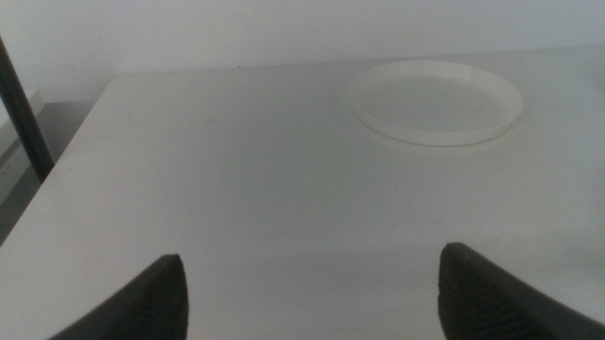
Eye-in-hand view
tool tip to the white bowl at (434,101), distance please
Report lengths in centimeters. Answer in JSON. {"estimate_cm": 43.6}
